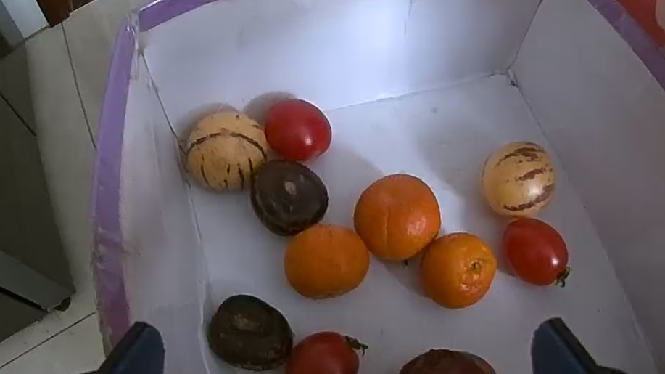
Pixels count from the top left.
[request] Any idea how wide the red fruit at (297,127) is?
A. 23 mm
B. 36 mm
[reply] B.
[request] Let me know the depth of the dark brown round fruit at (288,196).
A. 124 mm
B. 65 mm
C. 35 mm
D. 234 mm
[reply] D.
